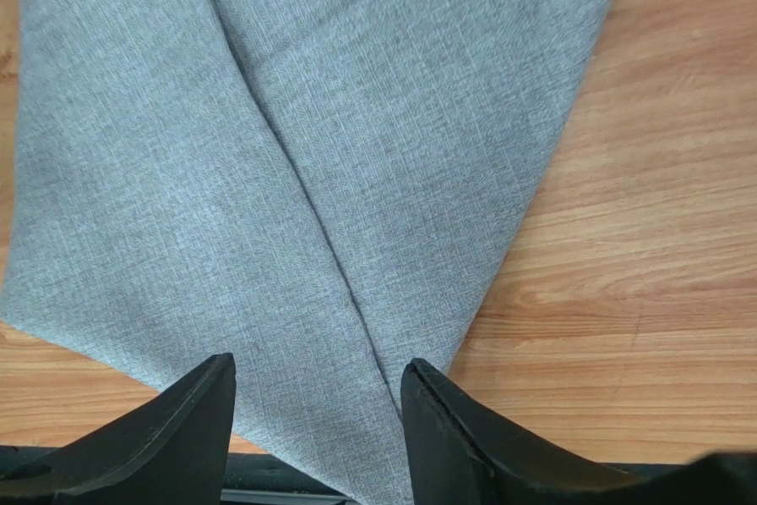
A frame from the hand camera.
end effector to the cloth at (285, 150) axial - 100 mm
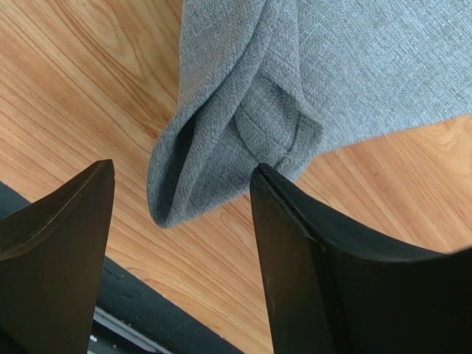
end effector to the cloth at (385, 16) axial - 64 mm
